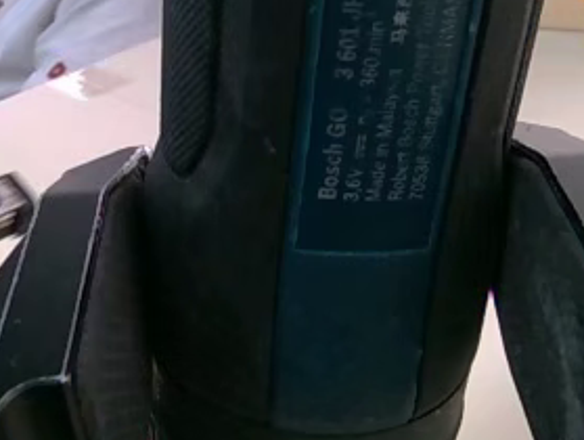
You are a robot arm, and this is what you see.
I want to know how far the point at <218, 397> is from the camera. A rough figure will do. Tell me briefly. The depth of the point at <218, 397> is 4 inches.
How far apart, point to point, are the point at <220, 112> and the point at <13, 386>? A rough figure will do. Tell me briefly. The real-world distance between the point at <220, 112> and the point at <13, 386> is approximately 1 inch.
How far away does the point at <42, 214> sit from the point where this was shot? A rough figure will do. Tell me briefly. The point at <42, 214> has a depth from the camera of 3 inches.
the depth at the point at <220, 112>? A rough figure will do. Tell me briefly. The point at <220, 112> is at a depth of 3 inches.
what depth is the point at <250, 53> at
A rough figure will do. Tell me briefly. Looking through the camera, the point at <250, 53> is about 3 inches away.
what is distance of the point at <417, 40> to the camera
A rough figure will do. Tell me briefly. The camera sees the point at <417, 40> at a depth of 3 inches.
